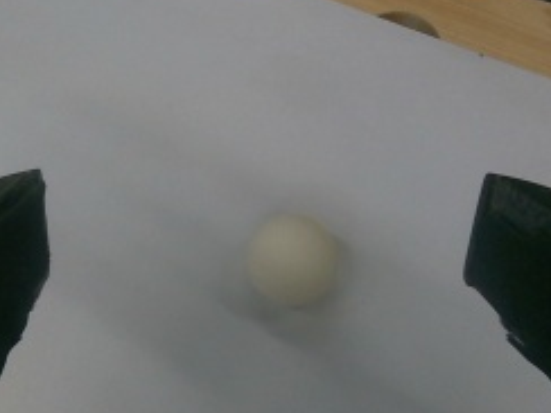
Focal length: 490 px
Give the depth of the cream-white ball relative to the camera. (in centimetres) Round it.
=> about 20 centimetres
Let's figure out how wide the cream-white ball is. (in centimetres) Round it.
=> about 4 centimetres
